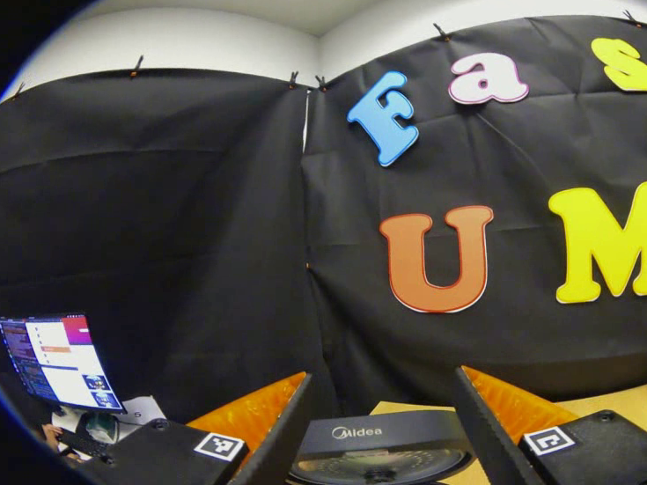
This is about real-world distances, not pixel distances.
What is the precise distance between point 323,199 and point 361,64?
61.0 centimetres

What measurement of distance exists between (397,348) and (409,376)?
11.0 cm

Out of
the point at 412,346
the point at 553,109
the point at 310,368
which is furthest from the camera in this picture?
the point at 310,368

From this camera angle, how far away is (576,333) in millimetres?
396

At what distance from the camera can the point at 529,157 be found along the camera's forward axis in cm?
47.2

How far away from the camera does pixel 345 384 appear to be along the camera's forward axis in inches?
33.09

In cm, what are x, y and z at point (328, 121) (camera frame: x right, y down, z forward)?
(-0.1, -49.1, 92.4)

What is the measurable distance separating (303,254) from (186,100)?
716 millimetres

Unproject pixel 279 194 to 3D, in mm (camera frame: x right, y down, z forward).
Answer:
(-150, -181, 911)

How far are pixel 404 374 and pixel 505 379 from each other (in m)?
0.294

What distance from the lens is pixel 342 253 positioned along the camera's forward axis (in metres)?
0.850

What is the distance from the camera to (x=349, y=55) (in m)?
0.999

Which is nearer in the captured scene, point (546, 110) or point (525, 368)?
point (546, 110)

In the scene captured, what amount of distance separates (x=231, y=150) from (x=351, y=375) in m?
0.912

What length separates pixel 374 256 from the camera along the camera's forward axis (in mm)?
786

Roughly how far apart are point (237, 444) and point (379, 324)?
2.385 ft

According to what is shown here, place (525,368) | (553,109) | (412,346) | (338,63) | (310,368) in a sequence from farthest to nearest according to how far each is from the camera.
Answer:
(338,63), (310,368), (412,346), (525,368), (553,109)

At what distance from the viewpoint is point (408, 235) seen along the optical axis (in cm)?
71.9

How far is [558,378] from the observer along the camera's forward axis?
0.416 metres

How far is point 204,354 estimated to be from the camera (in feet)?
2.472

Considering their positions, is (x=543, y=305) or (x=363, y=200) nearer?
(x=543, y=305)

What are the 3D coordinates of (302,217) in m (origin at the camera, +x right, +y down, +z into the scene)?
(-0.074, -0.094, 0.947)

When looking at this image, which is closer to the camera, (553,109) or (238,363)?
(553,109)
